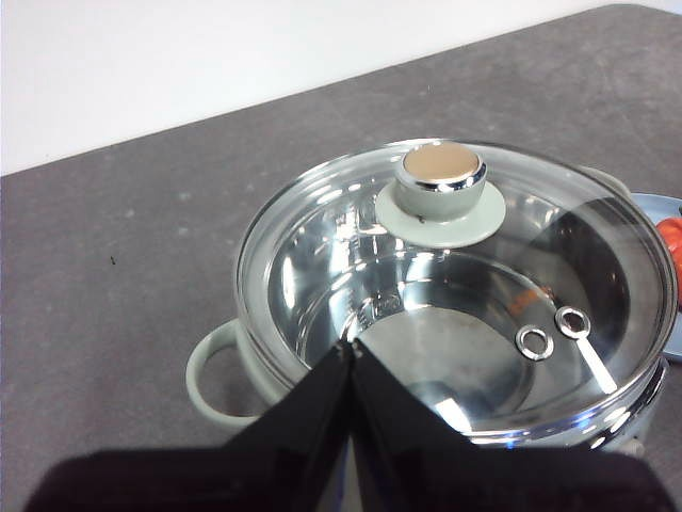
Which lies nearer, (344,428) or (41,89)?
(344,428)

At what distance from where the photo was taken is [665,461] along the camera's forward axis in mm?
315

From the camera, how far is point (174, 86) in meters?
0.692

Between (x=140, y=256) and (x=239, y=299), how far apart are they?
0.977 ft

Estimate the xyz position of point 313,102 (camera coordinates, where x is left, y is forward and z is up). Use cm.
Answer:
(5.4, 74.7, 23.7)

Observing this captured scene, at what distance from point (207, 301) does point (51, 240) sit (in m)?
0.230

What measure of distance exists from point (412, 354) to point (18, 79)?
2.016ft

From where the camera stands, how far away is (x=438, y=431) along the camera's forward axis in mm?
82

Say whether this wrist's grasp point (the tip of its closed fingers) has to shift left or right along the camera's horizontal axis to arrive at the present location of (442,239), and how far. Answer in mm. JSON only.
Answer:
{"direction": "right", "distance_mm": 45}

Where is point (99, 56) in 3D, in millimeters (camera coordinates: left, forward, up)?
(323, 630, 260)

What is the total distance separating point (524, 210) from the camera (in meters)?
0.300

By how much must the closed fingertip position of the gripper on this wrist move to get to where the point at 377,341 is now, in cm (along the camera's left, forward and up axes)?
(-1.9, 18.4, -2.9)

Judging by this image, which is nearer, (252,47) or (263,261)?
(263,261)

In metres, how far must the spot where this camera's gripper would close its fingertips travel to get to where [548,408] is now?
0.108

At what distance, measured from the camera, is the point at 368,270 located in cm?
33.1

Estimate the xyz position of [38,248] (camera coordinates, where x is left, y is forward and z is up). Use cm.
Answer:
(34.4, 54.0, 1.0)

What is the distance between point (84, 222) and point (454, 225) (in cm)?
49.3

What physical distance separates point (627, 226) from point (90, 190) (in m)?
0.602

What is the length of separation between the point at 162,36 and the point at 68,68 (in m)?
0.125

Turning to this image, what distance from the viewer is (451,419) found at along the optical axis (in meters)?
0.275

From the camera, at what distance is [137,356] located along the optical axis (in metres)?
0.414

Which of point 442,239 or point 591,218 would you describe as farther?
point 591,218

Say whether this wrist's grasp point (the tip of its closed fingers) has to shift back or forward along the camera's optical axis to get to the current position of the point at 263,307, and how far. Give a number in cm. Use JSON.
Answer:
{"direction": "forward", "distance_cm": 13.3}

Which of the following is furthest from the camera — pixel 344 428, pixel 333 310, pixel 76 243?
pixel 76 243

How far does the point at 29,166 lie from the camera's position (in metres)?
0.675

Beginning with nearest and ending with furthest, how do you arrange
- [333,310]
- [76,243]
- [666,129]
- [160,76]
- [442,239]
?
[442,239]
[333,310]
[76,243]
[666,129]
[160,76]

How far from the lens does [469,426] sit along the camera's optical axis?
19.4 centimetres
